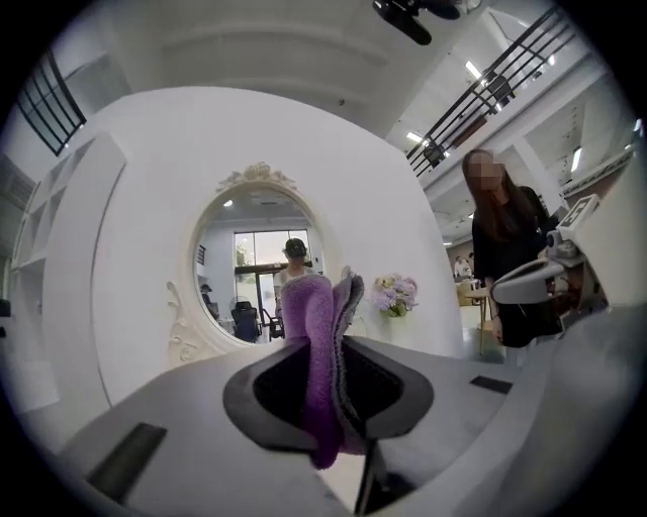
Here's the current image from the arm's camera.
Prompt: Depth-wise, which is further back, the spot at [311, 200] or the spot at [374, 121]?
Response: The spot at [374, 121]

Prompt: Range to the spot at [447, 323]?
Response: 0.675 meters

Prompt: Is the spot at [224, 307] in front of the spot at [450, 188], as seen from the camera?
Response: Yes

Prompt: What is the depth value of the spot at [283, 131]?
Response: 0.671 meters

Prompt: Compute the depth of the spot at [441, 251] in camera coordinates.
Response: 0.813 meters

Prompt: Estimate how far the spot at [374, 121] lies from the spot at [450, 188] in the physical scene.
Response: 2.947 meters

